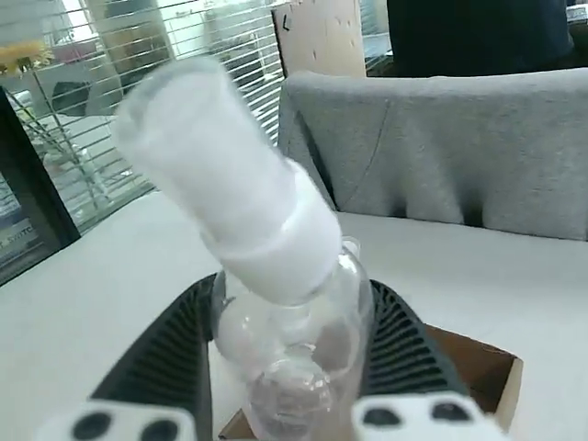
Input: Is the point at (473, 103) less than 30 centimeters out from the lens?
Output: no
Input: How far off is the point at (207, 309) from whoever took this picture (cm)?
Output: It's about 11 centimeters away.
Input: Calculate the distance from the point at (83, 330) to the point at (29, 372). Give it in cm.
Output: The distance is about 7 centimeters.
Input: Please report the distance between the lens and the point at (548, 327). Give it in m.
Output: Looks like 0.38 meters.
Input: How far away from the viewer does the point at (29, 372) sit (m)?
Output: 0.44 meters or so.
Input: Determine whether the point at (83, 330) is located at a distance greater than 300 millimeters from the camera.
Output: yes
